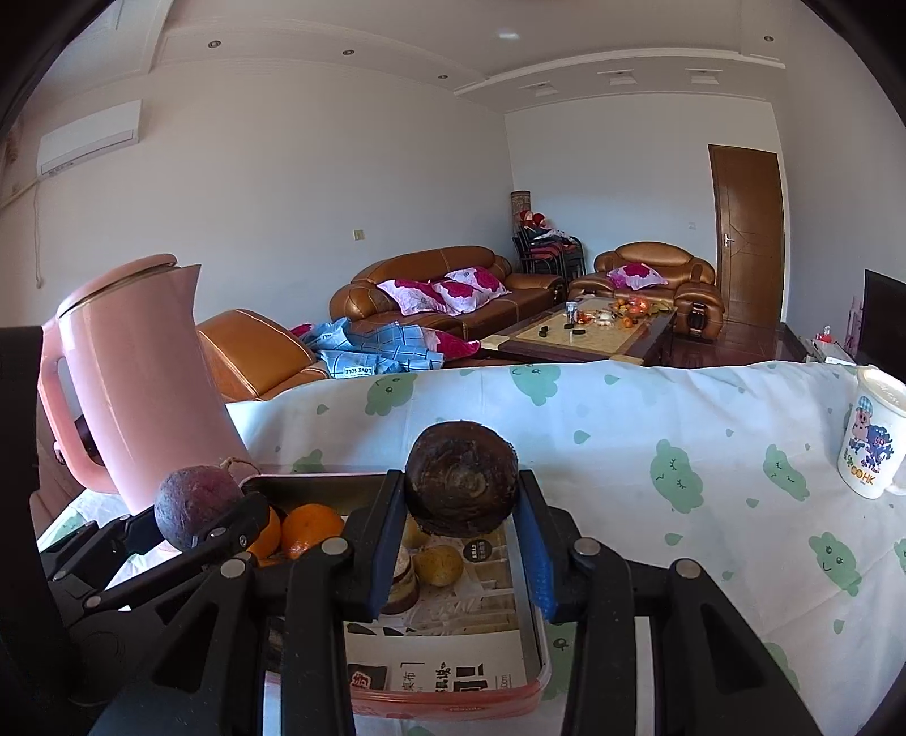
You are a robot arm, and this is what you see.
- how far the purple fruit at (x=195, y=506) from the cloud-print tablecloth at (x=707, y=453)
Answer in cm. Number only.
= 35.2
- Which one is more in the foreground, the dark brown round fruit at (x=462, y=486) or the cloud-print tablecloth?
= dark brown round fruit
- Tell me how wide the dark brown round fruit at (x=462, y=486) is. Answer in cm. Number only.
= 3.7
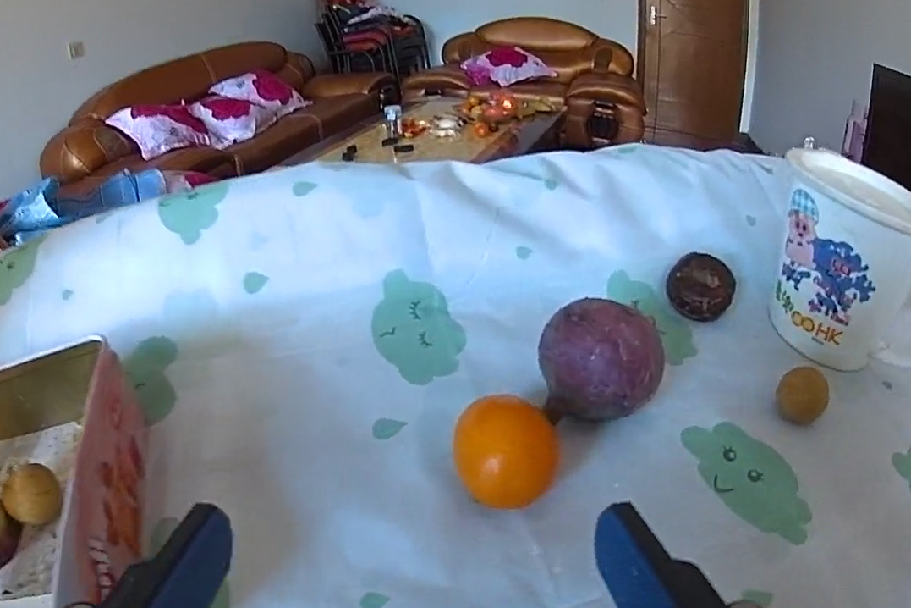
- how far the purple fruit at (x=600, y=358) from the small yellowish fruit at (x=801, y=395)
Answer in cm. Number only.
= 10.8
